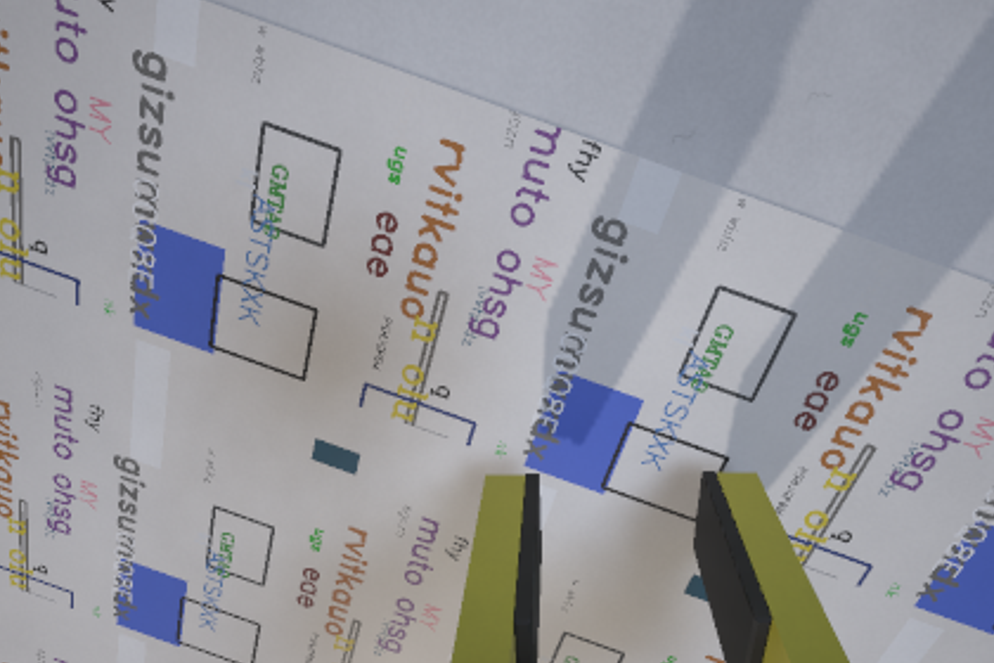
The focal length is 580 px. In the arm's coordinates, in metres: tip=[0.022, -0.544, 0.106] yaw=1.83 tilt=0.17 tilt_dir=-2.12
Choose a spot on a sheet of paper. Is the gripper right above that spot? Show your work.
Sheet of paper: pixel (436, 316)
Spot straight below the gripper: (619, 485)
Gap right in the picture ~ -0.034 m
Gap up in the picture ~ 0.034 m
Picture right, in the arm's axes = (cos(yaw), sin(yaw)) = (cos(1.83), sin(1.83)) = (-0.256, 0.967)
Picture up, in the arm's axes = (-sin(yaw), cos(yaw)) = (-0.967, -0.256)
Move = gap right * picture right + gap up * picture up = -0.034 * (-0.256, 0.967) + 0.034 * (-0.967, -0.256) = (-0.024, -0.042) m
New position = tip + move = (0.022, -0.544) + (-0.024, -0.042) = (-0.002, -0.586) m
Distance to move = sqrt((-0.024)**2 + (-0.042)**2) = 0.048 m
Lined up (within 0.02 m)? 0.048 >= 0.02, so no
